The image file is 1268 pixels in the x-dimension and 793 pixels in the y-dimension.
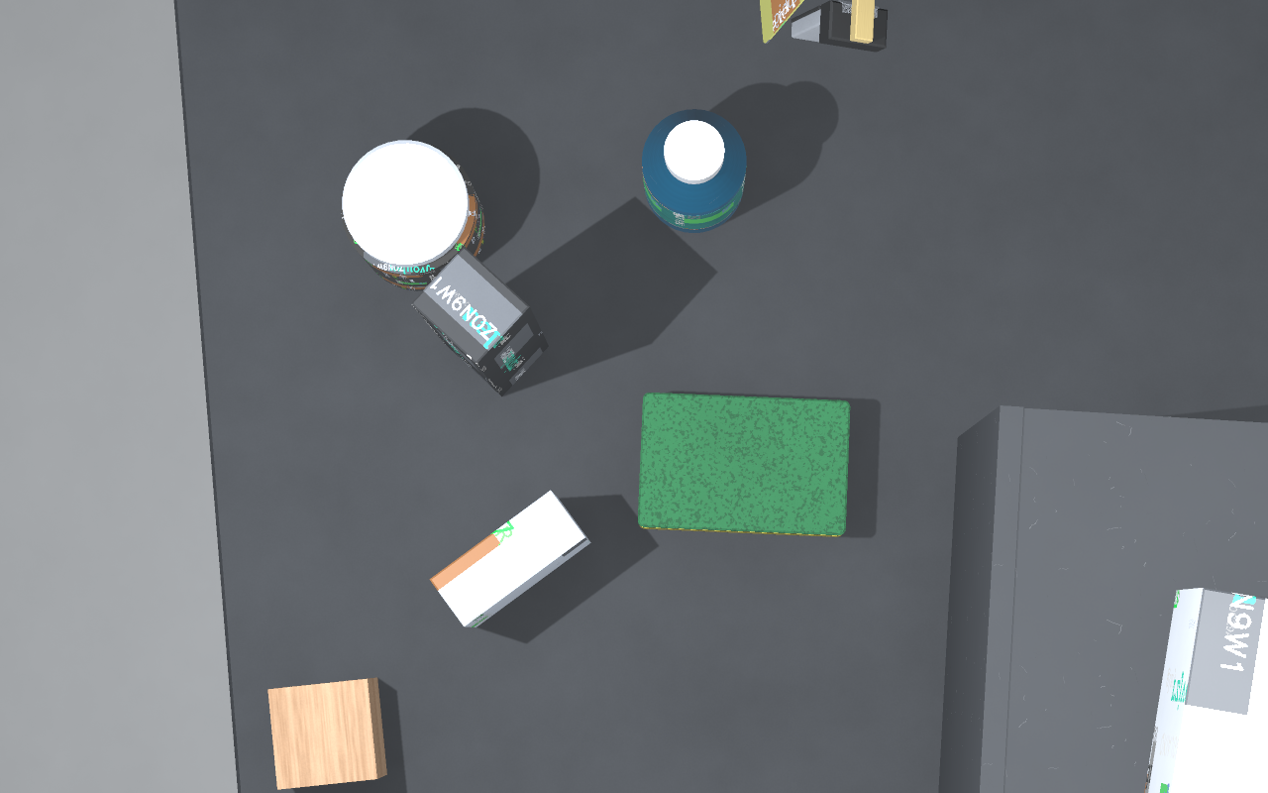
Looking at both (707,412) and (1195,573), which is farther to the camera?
(707,412)

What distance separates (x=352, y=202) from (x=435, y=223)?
0.141ft

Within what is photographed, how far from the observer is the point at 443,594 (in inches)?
59.81

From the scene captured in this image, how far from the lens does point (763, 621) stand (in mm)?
1603

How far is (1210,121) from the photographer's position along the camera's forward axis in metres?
1.619

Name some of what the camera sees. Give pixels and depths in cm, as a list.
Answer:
- cube (327,734): 155.1 cm

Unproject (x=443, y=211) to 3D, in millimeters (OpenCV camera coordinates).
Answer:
(-95, -92, 1521)

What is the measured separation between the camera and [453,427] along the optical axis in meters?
1.614

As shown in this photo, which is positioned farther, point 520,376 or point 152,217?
point 152,217

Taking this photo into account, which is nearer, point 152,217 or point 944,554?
point 944,554

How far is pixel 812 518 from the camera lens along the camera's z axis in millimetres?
1576

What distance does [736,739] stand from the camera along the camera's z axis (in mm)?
1598

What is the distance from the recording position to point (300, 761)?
5.087 ft

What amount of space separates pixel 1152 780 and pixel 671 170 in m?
0.387

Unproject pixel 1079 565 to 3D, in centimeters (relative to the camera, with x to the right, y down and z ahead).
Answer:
(20.2, 7.6, 138.2)

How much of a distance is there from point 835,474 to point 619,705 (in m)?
0.167

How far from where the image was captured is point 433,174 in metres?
1.522

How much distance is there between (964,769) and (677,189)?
0.322 meters
